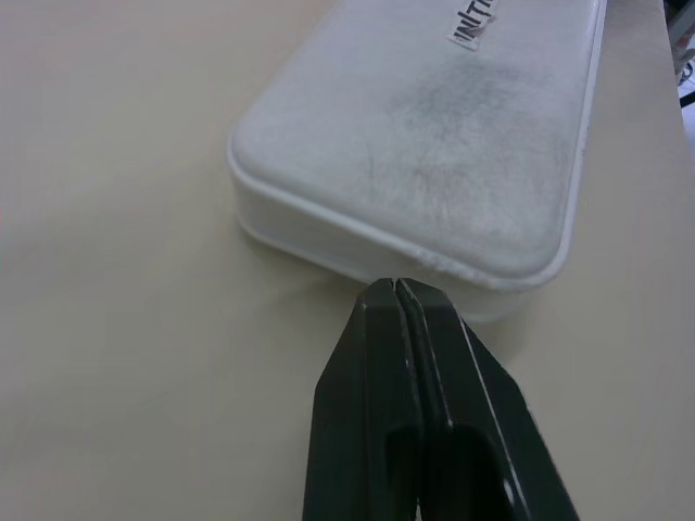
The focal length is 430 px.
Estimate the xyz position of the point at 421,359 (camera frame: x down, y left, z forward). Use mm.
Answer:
(14, -11, 63)

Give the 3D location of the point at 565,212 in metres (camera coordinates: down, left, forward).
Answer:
(-0.013, -0.054, 0.106)

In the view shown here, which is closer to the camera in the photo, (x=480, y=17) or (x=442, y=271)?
(x=442, y=271)

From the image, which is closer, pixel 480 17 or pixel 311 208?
pixel 311 208

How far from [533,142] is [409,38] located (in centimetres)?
5.2

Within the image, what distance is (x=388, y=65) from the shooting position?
0.409ft

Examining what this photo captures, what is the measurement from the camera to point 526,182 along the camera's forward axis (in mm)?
107

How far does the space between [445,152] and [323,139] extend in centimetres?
3.2

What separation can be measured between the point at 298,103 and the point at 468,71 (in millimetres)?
54

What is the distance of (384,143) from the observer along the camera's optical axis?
4.28 inches

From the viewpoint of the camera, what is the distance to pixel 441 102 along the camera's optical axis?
0.12 m

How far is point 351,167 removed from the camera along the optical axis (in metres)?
0.10

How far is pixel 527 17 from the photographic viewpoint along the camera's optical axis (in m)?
0.15

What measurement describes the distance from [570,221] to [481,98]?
0.143ft

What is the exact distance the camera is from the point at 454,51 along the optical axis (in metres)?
0.13

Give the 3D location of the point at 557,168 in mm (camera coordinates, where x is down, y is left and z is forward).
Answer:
(-25, -55, 112)

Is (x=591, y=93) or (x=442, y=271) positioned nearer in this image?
(x=442, y=271)

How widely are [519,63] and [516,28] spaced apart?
2.0 cm

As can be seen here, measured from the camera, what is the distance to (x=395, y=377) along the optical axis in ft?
0.20

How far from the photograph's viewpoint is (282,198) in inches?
4.04
